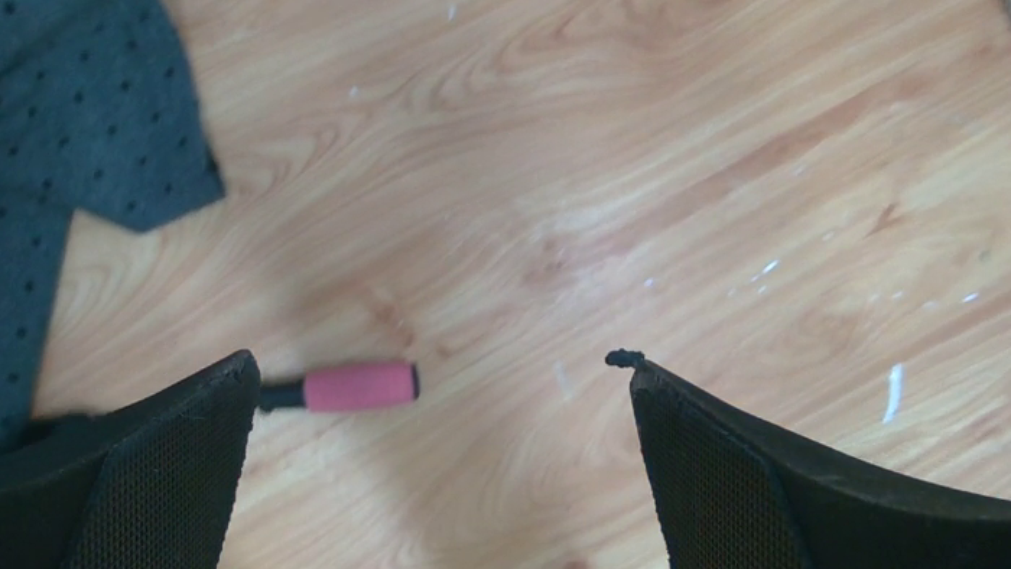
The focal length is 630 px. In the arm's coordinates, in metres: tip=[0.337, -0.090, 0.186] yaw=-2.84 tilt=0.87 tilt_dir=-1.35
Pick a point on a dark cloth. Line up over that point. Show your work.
Dark cloth: at (10, 113)
Spot straight below the gripper: (413, 323)
Offset right in the image ~ -0.188 m
Offset up in the image ~ 0.094 m
Image right, in the arm's axes = (cos(yaw), sin(yaw)) = (cos(-2.84), sin(-2.84)) = (-0.955, -0.297)
Image up, in the arm's axes = (-sin(yaw), cos(yaw)) = (0.297, -0.955)
Move = offset right * image right + offset up * image up = -0.188 * (-0.955, -0.297) + 0.094 * (0.297, -0.955) = (0.207, -0.034) m
Target = tip + move = (0.337, -0.090) + (0.207, -0.034) = (0.544, -0.124) m
Length of the move = sqrt(0.207**2 + (-0.034)**2) = 0.210 m
Already lined up (within 0.02 m)? 0.210 >= 0.02, so no
